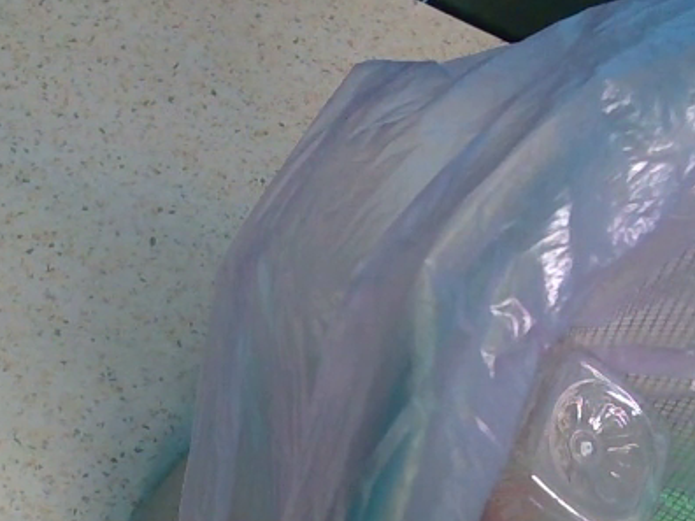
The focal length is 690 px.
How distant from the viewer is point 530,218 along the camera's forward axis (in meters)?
0.068

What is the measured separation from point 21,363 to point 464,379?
0.301 m

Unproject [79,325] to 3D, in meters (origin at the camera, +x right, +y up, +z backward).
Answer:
(-0.133, -0.032, -0.329)

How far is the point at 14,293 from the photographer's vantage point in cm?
32.1

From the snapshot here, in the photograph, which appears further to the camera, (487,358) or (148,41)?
(148,41)

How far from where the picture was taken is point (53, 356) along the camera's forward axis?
1.046 feet

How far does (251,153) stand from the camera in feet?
1.341

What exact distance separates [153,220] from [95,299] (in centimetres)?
5.5

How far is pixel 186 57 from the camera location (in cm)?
41.2

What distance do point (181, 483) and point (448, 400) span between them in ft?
0.951

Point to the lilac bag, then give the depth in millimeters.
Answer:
[446, 246], 68 millimeters

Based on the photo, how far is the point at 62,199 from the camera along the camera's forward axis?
1.140 feet

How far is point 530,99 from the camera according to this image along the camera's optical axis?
8.2 cm

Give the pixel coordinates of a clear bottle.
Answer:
(595, 439)

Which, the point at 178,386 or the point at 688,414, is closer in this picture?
the point at 688,414

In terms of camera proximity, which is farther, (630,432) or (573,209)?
(630,432)

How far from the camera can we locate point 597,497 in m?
0.235

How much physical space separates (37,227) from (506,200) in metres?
0.318

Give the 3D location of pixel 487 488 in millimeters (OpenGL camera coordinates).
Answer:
(12, -20, -60)
